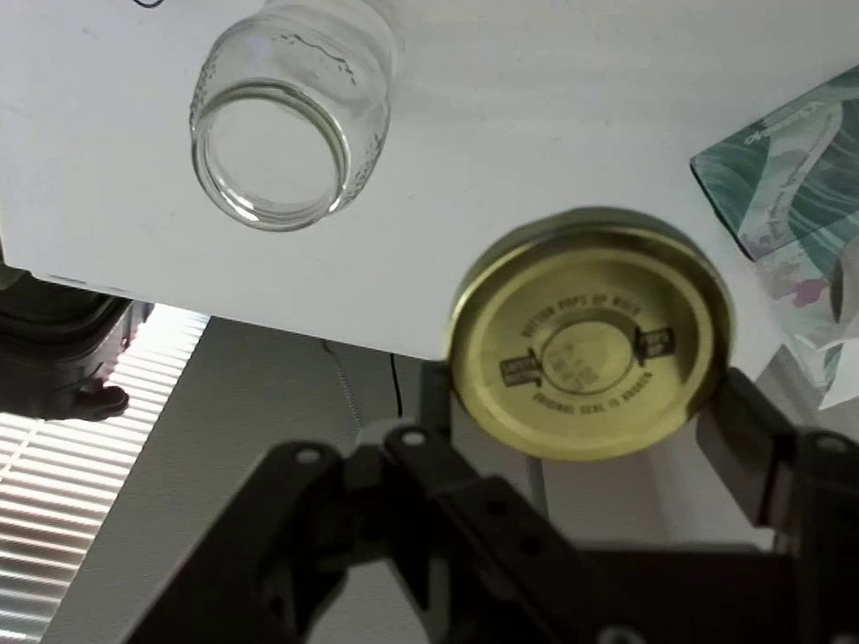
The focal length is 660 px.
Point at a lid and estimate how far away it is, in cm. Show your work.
Pixel: (589, 340)
Endpoints: (450, 341), (726, 341)
Apparent span = 726 - 450 = 276 px
Actual span ≈ 6.3 cm
Depth = focal length × actual span / apparent span = 660 × 6.3 / 276 = 15.1 cm
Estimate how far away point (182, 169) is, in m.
0.444
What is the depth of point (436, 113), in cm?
42.0
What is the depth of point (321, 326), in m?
0.529
